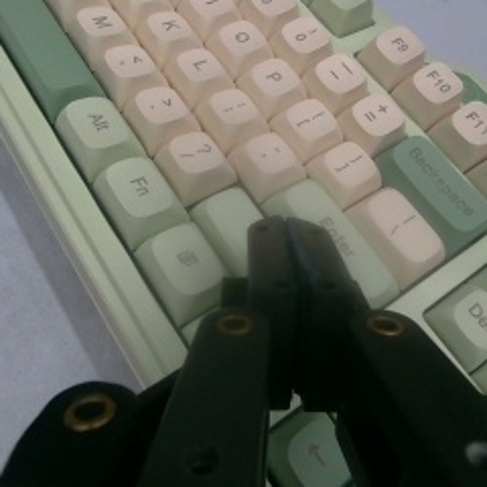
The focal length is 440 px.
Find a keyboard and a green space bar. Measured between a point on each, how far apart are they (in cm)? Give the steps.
Keyboard: at (197, 116), depth ≈ 13.2 cm
Green space bar: at (39, 47), depth ≈ 12.9 cm
Offset across the image ≈ 5.0 cm
Depth offset = 13.2 - 12.9 = 0.3 cm
Total distance = √(offset across the image² + depth offset²) = √(5.0² + 0.3²) = 5.0 cm
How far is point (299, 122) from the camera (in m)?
0.133
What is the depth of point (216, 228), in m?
0.113
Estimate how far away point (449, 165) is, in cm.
13.1
